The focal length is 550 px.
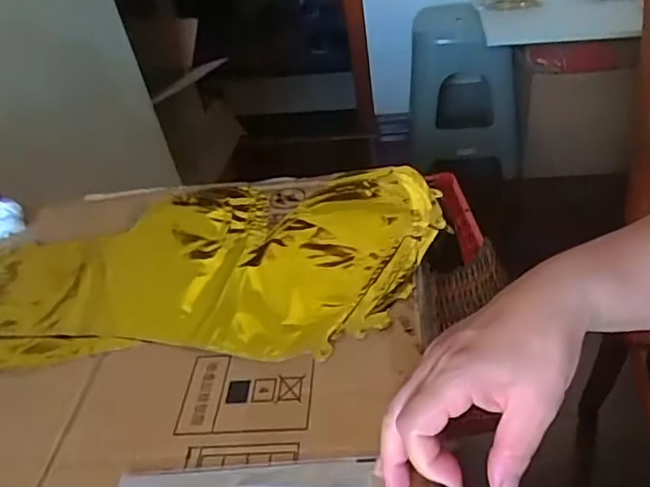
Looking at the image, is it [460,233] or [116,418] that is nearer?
[116,418]

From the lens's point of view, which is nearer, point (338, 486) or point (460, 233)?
point (338, 486)

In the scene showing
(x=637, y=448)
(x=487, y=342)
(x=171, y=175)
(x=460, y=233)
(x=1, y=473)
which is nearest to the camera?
(x=487, y=342)

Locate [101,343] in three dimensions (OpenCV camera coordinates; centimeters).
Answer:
(-17.3, 7.8, 46.0)

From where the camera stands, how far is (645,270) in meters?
0.324

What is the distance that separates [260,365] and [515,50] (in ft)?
5.556

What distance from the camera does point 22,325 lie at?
498 mm

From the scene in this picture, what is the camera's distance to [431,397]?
0.946 feet

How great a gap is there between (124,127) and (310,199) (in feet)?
2.810

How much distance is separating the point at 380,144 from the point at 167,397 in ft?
7.371

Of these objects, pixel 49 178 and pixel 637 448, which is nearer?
pixel 637 448

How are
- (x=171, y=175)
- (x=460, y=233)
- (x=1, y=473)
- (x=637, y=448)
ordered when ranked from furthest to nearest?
(x=171, y=175) > (x=460, y=233) > (x=637, y=448) > (x=1, y=473)

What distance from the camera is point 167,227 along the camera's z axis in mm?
571

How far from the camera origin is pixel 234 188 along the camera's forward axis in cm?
61.7

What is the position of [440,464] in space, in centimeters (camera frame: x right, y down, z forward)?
(6.1, 11.5, 29.1)

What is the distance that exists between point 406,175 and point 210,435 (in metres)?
0.335

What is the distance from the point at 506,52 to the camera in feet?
5.773

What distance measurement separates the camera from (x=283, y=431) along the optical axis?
0.377 metres

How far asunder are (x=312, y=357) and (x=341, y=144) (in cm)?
220.9

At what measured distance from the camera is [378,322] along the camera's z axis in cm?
43.5

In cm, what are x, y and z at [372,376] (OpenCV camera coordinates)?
(3.5, 9.4, 39.8)

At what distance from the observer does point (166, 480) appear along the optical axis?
35.9 centimetres
